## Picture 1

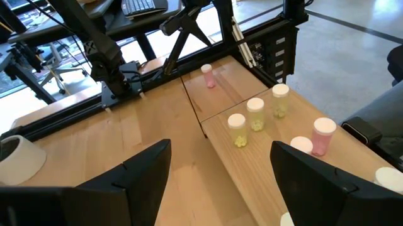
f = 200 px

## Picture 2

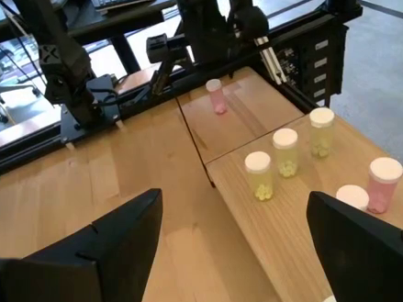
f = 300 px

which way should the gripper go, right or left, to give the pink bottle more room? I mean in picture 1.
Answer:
Left
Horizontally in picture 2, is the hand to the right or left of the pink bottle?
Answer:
Left
